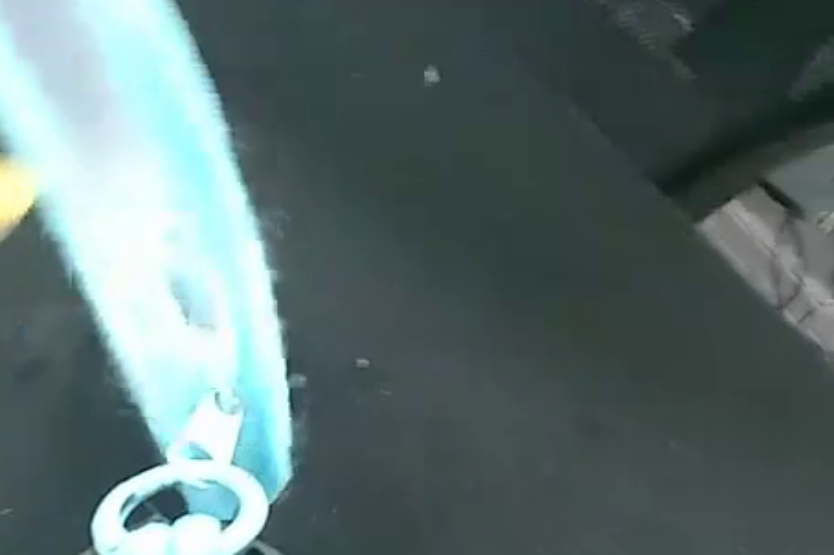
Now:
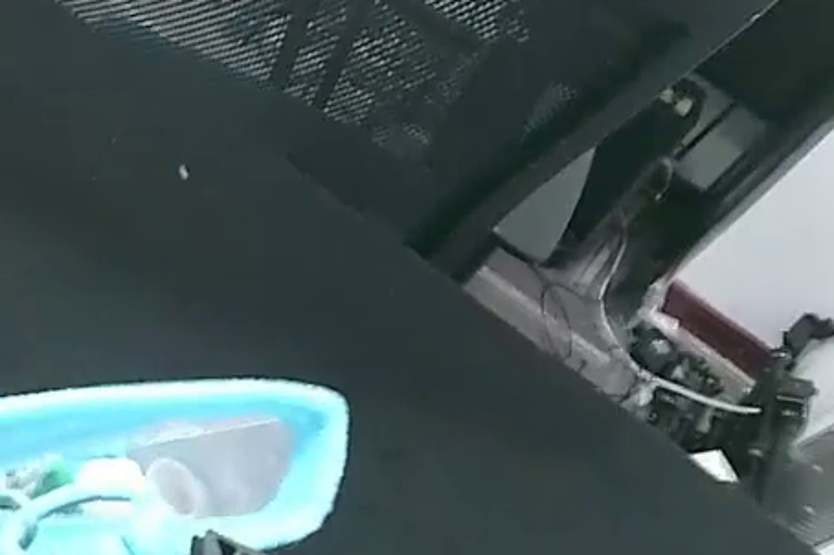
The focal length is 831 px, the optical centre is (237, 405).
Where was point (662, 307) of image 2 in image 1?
out of view
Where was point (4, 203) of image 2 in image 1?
[249, 103]
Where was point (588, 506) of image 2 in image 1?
[803, 523]
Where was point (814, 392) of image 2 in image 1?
out of view
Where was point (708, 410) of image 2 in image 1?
out of view
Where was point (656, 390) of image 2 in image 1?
out of view
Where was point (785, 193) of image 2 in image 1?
out of view
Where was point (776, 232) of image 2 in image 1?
out of view
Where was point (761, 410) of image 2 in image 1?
out of view
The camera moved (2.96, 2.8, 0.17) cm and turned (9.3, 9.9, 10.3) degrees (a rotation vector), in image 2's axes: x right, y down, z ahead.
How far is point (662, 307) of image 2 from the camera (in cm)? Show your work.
In image 1: out of view, so can't triangulate
Estimated depth ≈ 158.4 cm
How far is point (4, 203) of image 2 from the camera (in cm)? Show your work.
In image 1: (249, 103)
Lens distortion: small
With the camera's turn undone = (249, 103) rotated by (-9.3, -9.9, -10.3) degrees = (66, 260)
Parallax in x = 66 - 4 = 62 px
Pixels from centre = 66 - 237 = -171 px
Depth = (focal length · move right - pixels from centre · move ahead) / parallax = (831 · 2.96 - (-171) · 0.17) / 62 = (2459.76 - (-29.07)) / 62 = 2488.83 / 62 = 40.1 cm
